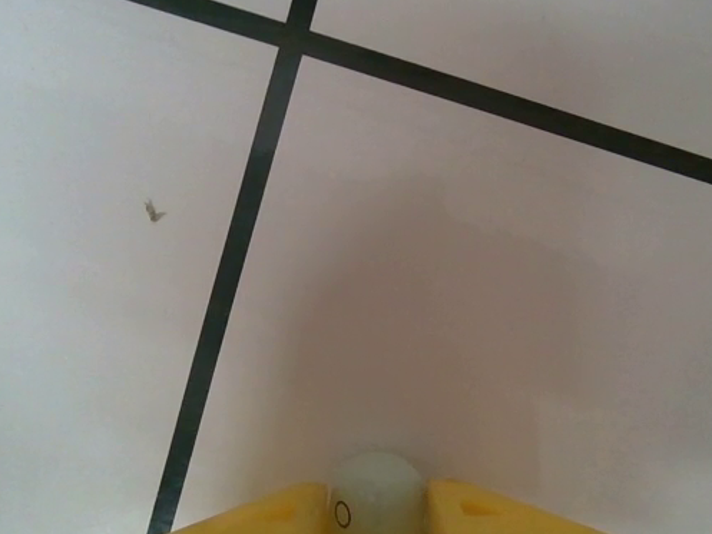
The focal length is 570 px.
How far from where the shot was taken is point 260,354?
0.096 metres

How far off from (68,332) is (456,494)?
0.227 ft

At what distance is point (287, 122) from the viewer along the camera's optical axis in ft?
0.311

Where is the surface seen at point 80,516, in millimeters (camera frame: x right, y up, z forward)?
(-49, -44, 97)

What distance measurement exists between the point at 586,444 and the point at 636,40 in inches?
2.72

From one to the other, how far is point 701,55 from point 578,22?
2.2cm

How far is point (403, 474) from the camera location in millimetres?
91

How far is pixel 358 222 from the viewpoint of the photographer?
0.313 ft

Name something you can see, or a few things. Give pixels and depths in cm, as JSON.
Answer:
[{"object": "pale mint earbud", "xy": [376, 504], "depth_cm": 8.7}]

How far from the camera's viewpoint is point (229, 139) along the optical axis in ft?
0.312

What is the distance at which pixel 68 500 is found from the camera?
97mm

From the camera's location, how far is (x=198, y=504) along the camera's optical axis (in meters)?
0.097

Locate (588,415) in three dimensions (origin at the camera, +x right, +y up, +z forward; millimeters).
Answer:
(41, -26, 97)

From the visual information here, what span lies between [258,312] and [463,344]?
0.035m

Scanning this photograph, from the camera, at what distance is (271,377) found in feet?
0.316
